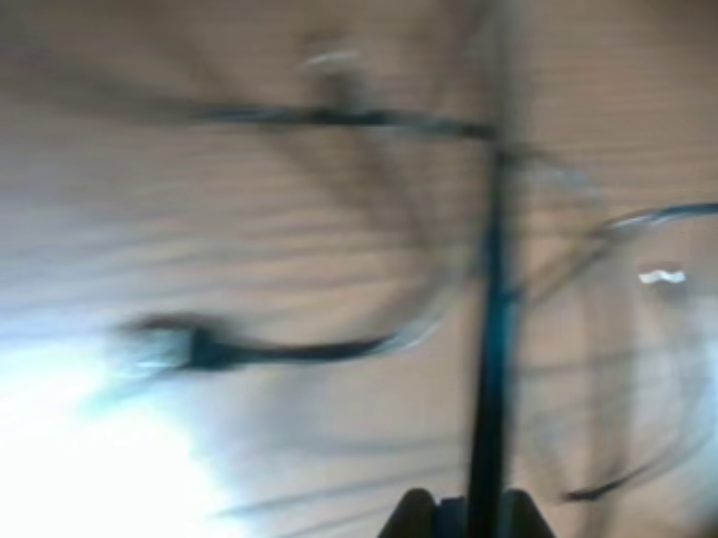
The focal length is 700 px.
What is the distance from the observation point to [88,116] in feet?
0.766

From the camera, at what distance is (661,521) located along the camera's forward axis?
1.212ft

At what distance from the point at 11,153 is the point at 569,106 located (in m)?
0.219

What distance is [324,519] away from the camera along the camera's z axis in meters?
0.284

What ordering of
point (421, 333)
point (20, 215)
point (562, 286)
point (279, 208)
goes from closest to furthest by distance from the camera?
point (20, 215), point (279, 208), point (421, 333), point (562, 286)

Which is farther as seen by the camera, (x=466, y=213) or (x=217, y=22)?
(x=466, y=213)

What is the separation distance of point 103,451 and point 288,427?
0.063 meters

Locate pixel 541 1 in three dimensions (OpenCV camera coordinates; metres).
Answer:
(0.080, -0.117, 0.297)

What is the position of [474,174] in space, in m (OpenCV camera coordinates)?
(0.050, -0.040, 0.294)

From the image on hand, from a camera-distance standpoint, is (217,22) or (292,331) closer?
(217,22)

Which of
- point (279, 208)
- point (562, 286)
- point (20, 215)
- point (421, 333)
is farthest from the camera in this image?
point (562, 286)

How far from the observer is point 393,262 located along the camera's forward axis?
0.282 meters

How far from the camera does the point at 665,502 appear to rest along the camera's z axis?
14.55 inches

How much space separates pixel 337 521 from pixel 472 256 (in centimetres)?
12.3

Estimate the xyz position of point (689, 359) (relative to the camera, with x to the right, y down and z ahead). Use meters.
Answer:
(0.183, 0.050, 0.364)

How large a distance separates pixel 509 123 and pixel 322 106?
0.280 feet

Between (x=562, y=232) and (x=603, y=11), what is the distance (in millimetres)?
104

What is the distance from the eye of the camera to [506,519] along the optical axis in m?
0.080

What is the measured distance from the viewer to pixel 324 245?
270 millimetres

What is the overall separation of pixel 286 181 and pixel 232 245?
30mm

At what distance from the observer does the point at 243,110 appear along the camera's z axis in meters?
0.252

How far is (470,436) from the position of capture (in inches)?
12.01

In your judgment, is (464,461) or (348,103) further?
(464,461)
